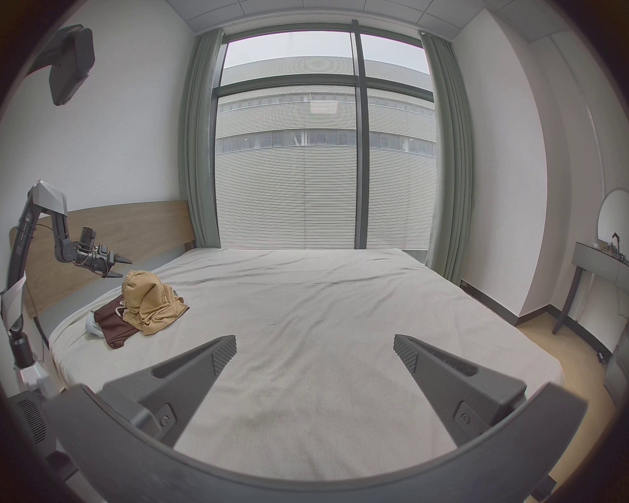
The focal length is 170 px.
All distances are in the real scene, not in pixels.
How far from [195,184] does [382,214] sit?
1.738 meters

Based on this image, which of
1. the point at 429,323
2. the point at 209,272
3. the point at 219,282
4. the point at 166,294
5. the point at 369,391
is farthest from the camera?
the point at 209,272

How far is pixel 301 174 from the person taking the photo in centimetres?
147.1

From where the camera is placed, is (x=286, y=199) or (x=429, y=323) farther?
(x=286, y=199)

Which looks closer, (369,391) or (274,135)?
(369,391)

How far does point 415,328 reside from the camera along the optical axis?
18.81 inches

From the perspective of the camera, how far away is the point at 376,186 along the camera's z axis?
139.8 cm

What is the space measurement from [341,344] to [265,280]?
552mm

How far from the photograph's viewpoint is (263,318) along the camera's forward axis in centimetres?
56.8

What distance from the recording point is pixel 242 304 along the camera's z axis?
2.122 feet

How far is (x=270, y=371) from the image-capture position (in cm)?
36.0

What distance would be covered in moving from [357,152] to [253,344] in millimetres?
1615

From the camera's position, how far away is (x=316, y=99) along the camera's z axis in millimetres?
1282

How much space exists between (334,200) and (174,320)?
146.5 centimetres

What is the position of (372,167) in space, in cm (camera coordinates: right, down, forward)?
(51.3, -74.1, 135.8)

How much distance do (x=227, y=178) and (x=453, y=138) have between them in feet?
7.223

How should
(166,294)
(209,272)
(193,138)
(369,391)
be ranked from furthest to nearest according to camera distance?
(193,138), (209,272), (166,294), (369,391)

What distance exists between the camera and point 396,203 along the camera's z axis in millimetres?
1429

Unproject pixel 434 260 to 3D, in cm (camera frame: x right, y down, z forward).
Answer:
(115.5, 8.6, 141.5)

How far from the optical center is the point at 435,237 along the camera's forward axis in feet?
4.524

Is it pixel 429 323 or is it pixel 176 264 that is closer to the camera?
pixel 429 323

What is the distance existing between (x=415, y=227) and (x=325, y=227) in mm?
883

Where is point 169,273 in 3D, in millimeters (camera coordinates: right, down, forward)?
(-919, 140, 872)
